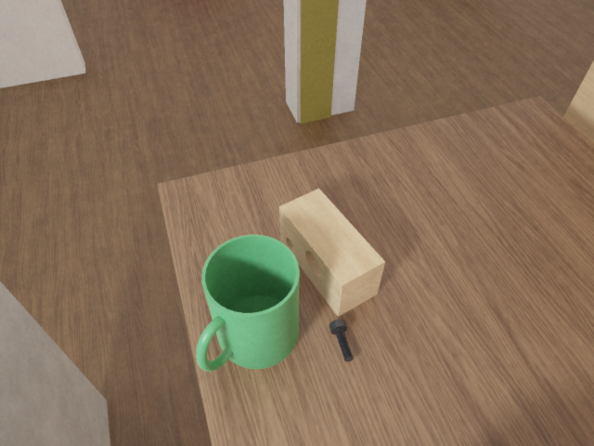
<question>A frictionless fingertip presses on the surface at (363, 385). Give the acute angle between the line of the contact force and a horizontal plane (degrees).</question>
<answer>90 degrees</answer>
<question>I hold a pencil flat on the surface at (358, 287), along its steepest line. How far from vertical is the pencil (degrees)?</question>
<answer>0 degrees</answer>
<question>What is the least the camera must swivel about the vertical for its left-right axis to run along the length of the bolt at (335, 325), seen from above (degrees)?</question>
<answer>76 degrees</answer>
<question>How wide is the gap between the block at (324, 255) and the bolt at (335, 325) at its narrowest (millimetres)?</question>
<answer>12mm</answer>
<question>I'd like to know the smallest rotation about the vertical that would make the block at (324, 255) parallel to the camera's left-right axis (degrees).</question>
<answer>58 degrees</answer>
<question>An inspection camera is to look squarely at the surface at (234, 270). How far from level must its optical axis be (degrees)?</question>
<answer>0 degrees</answer>
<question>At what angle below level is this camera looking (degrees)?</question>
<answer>50 degrees</answer>
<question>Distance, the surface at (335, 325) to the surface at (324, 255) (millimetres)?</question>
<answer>76mm</answer>
